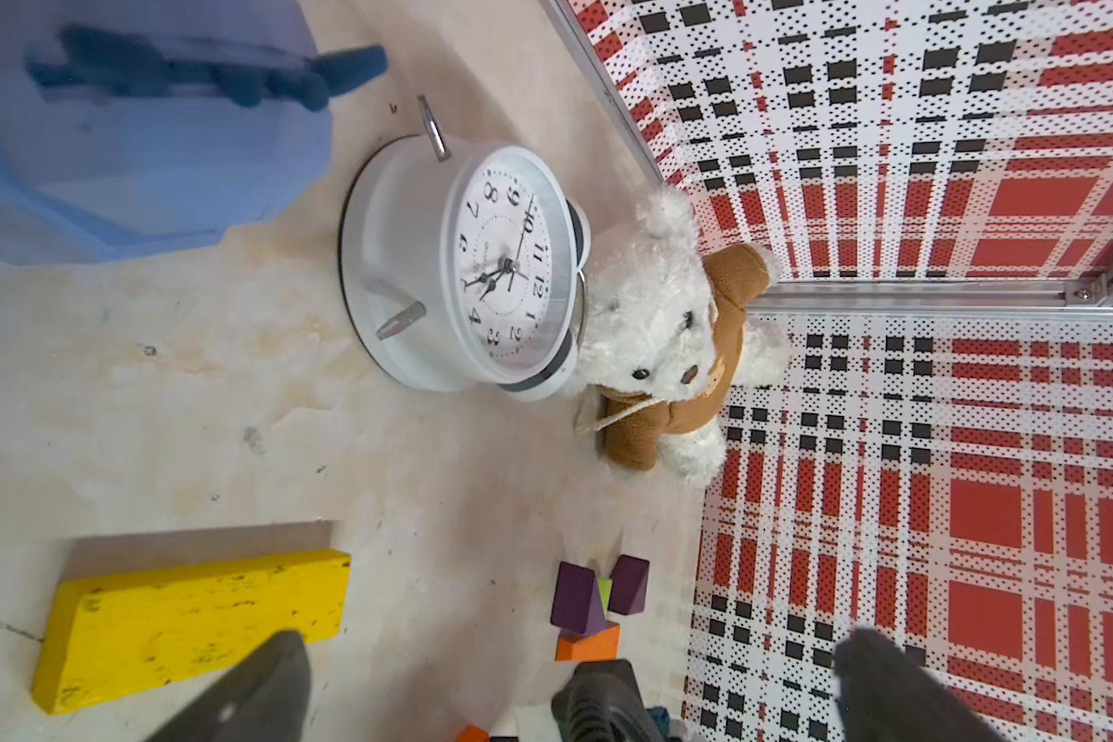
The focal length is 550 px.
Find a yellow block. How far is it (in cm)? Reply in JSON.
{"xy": [140, 631], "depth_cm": 15.6}
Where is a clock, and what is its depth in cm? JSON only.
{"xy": [463, 238], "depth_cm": 22.8}
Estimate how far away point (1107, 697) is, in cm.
57.3
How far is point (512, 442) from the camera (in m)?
0.342
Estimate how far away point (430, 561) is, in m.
0.280
